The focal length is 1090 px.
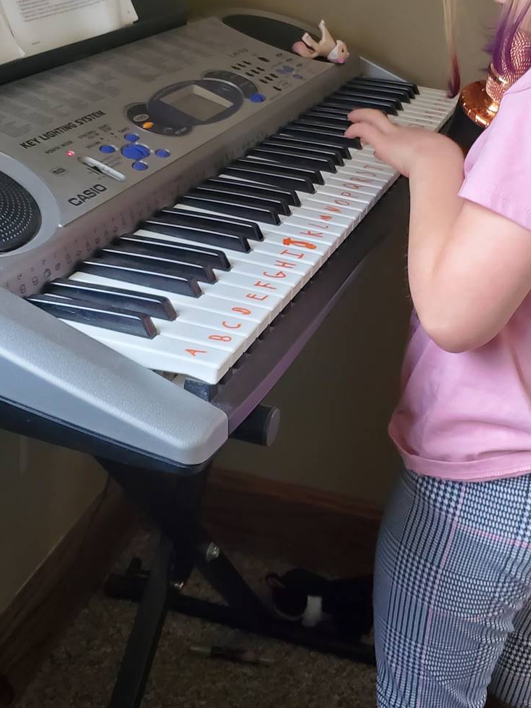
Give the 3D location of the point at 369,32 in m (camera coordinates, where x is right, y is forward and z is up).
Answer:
(0.15, 1.53, 0.46)

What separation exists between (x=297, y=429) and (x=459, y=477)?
872 mm

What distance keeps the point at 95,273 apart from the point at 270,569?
44.0 inches

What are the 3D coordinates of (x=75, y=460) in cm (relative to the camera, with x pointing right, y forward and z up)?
(-28, 169, -16)

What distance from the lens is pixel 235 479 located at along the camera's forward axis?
1859 mm

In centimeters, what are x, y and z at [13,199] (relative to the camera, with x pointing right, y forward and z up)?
(-19, 85, 12)

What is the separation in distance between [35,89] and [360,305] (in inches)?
30.0

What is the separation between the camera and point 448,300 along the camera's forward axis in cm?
79

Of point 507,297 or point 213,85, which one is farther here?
point 213,85

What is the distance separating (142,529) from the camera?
1892 mm

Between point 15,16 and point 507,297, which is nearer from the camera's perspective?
point 507,297

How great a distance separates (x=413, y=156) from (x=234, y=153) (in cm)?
23

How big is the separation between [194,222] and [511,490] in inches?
13.9

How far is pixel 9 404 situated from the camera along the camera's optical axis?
27.0 inches

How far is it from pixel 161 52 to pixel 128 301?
0.54m

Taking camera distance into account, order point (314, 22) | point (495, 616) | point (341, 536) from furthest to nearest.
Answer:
point (341, 536)
point (314, 22)
point (495, 616)

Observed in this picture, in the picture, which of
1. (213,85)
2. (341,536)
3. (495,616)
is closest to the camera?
(495,616)

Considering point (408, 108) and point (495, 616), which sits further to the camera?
point (408, 108)

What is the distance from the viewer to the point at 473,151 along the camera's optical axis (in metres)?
0.83

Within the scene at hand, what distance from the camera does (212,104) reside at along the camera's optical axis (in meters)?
1.13

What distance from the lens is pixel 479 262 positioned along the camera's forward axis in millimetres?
765

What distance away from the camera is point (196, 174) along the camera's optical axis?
1.02 m

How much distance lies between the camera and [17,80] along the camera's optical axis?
1.07 meters
